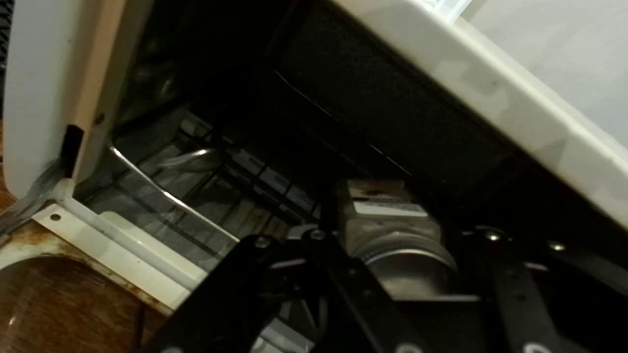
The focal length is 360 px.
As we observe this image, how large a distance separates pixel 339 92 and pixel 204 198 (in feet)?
0.60

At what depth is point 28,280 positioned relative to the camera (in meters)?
0.18

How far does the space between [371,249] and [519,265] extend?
1.93 inches

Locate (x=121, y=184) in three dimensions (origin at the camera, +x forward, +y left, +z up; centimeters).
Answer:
(22.0, 11.9, -0.4)

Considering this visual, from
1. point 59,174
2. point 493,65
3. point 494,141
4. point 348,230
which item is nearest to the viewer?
point 493,65

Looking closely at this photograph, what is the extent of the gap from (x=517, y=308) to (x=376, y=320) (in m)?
0.03

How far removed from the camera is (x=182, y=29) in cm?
17.9

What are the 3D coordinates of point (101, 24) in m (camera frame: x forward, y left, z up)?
(0.133, 0.079, 0.057)

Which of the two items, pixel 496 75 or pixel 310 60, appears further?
pixel 310 60

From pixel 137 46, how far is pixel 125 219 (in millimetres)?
92

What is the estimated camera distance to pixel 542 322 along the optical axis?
7.7 centimetres

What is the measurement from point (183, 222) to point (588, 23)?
1386 mm

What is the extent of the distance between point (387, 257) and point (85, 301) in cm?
16.3

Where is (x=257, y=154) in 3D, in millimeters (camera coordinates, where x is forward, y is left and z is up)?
(279, 46, 18)

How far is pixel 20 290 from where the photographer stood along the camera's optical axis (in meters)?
0.17

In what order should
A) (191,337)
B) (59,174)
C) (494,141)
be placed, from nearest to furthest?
(191,337) → (59,174) → (494,141)

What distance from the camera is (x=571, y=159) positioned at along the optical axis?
118 mm

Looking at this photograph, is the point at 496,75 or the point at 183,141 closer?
the point at 496,75

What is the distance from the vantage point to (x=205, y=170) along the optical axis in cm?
26.7

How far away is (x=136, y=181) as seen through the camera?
0.750ft

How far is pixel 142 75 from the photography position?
17.1cm

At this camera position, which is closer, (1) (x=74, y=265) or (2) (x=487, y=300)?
(2) (x=487, y=300)

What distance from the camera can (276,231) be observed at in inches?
10.71
